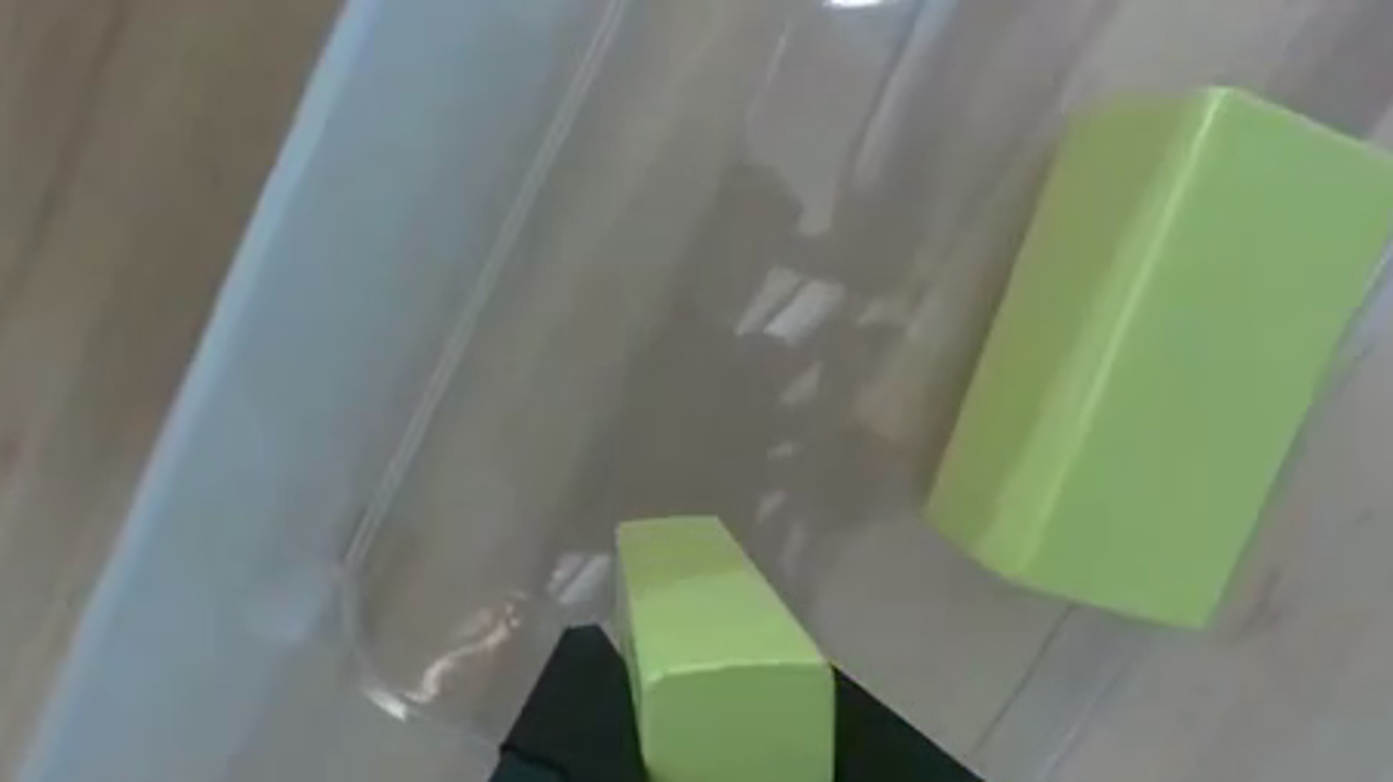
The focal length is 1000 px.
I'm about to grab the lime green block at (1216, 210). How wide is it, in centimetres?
4.0
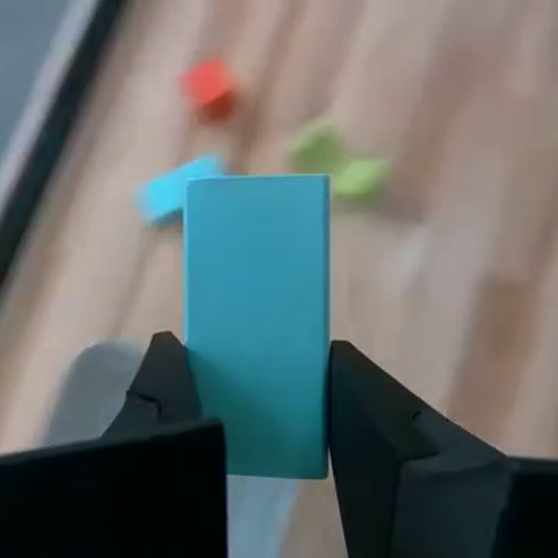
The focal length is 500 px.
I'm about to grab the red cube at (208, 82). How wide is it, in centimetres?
3.3
